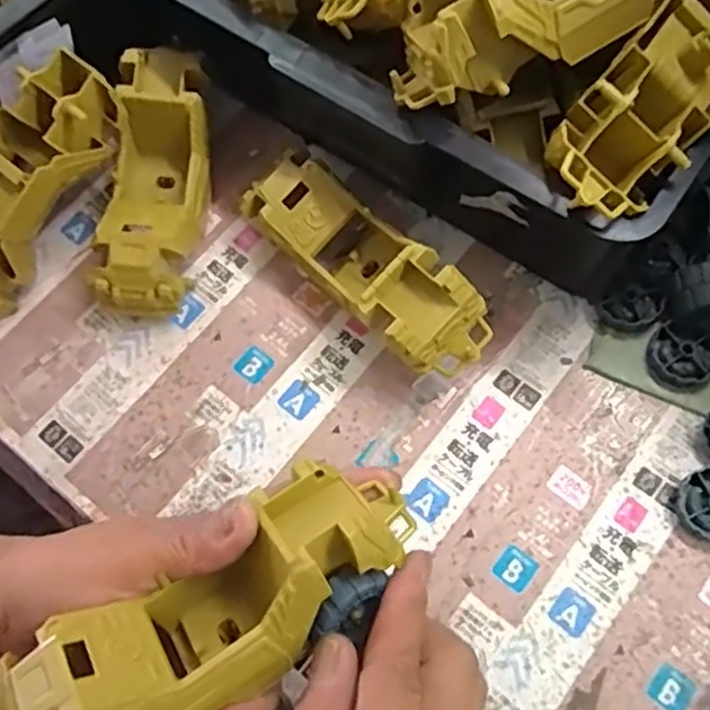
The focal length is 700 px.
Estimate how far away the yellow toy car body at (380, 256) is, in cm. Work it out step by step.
Endpoints: (268, 174), (478, 359)
Real span ≈ 16.3 cm
Span in pixels = √((478 − 268)² + (359 − 174)²) = 280 px
Depth = focal length × real span / span in pixels = 700 × 16.3 / 280 = 40.8 cm
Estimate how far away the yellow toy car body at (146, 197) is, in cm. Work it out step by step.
Endpoints: (171, 49), (142, 316)
Real span ≈ 16.6 cm
Span in pixels = √((171 − 142)² + (316 − 49)²) = 269 px
Depth = focal length × real span / span in pixels = 700 × 16.6 / 269 = 43.2 cm
